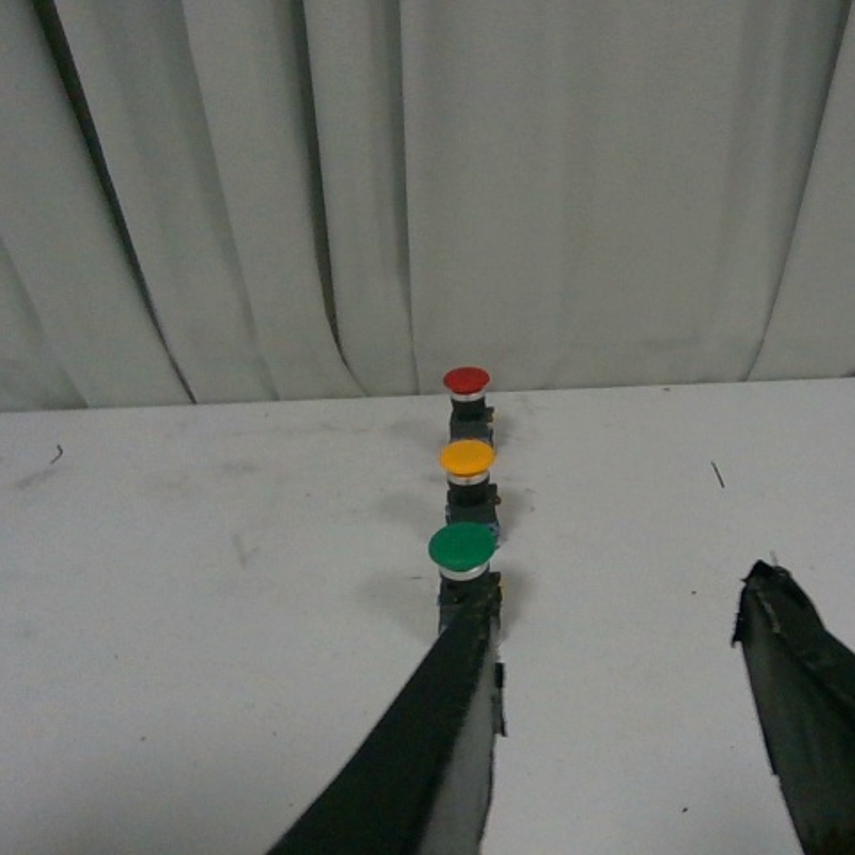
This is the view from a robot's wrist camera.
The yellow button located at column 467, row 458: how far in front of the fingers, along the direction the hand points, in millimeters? 332 mm
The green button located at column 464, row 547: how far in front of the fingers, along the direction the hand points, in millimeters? 241 mm
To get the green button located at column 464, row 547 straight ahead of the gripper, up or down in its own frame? down
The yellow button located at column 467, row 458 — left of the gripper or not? yes
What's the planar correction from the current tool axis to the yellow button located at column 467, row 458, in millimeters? 52 mm left, 184 mm down
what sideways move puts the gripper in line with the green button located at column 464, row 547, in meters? 0.046 m left
